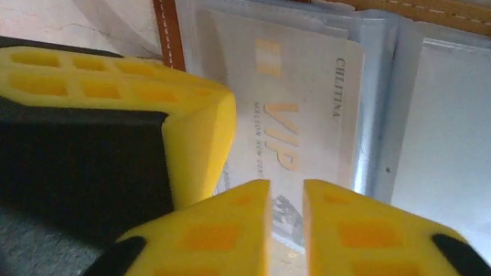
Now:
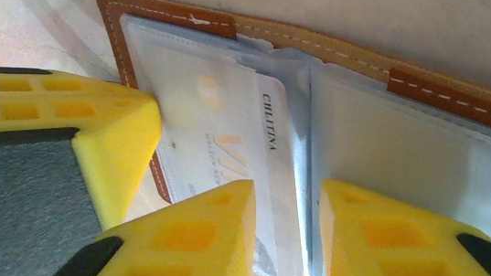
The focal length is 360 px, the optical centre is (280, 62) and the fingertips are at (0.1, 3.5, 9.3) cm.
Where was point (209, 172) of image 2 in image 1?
[251, 143]
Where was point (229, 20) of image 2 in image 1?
out of view
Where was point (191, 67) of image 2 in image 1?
[253, 36]
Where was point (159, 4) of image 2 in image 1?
out of view
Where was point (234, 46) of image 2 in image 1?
[307, 10]
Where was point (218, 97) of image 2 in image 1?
[280, 65]
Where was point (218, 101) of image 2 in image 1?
[278, 69]
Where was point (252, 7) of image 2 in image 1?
out of view
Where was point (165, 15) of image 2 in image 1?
out of view
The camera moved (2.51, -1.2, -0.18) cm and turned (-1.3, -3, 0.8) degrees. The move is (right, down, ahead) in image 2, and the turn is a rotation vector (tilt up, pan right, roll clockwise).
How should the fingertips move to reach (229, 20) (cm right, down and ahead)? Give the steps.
Same point in image 1: out of view, so can't triangulate
Depth by eye ≈ 9.5 cm
Right of the camera = (x - centre x) * depth / focal length = (229 - 280) * 9.5 / 360 = -1.3 cm
Down from the camera = (y - centre y) * depth / focal length = (20 - 62) * 9.5 / 360 = -1.1 cm
Offset = (right, down, depth) - fingertips = (-1.3, -1.1, 9.5) - (0.1, 3.5, 9.3) = (-1.4, -4.6, 0.2) cm
Between the fingers? no
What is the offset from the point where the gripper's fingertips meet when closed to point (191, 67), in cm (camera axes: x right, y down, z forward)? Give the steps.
Same point in image 1: (253, 36)
Lens distortion: small
With the camera's turn undone = (253, 36) rotated by (1.3, 3, -0.8) degrees = (271, 28)
Parallax in x = 271 - 191 = 80 px
Pixels from centre = 271 - 280 = -9 px
Depth = (focal length * move right - pixels from centre * move ahead) / parallax = (360 * 2.51 - (-9) * (-0.18)) / 80 = (903.6 - 1.62) / 80 = 901.98 / 80 = 11.3 cm
Right of the camera = (x - centre x) * depth / focal length = (191 - 280) * 11.3 / 360 = -2.8 cm
Down from the camera = (y - centre y) * depth / focal length = (67 - 62) * 11.3 / 360 = 0.2 cm
Offset = (right, down, depth) - fingertips = (-2.8, 0.2, 11.3) - (0.1, 3.5, 9.3) = (-2.9, -3.3, 2.0) cm
Between the fingers? no
